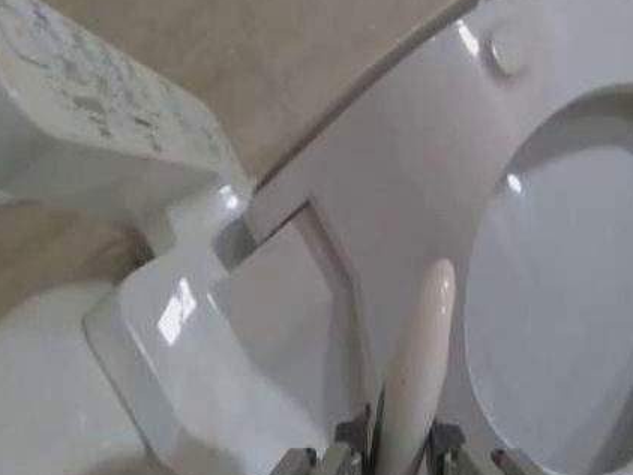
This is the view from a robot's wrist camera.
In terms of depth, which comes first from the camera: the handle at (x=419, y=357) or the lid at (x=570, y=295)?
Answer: handle
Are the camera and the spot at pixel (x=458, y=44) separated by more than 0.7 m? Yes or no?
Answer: No
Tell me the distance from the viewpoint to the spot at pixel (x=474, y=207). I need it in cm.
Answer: 33
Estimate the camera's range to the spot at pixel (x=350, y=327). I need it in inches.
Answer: 14
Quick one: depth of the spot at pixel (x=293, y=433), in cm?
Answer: 35
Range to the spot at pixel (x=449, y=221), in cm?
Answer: 33
